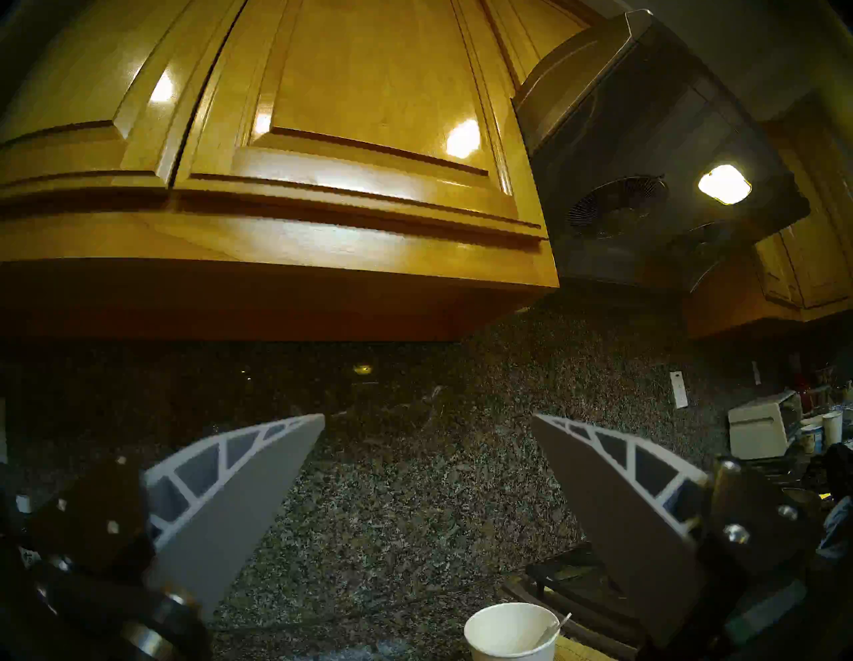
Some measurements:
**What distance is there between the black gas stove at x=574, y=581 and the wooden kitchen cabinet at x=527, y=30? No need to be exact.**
The real-world distance between the black gas stove at x=574, y=581 and the wooden kitchen cabinet at x=527, y=30 is approximately 999 millimeters.

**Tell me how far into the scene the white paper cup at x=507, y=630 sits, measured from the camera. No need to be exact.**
The white paper cup at x=507, y=630 lies at roughly 279 millimeters from the camera.

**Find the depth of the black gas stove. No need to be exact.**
The camera is separated from the black gas stove by 442 millimeters.

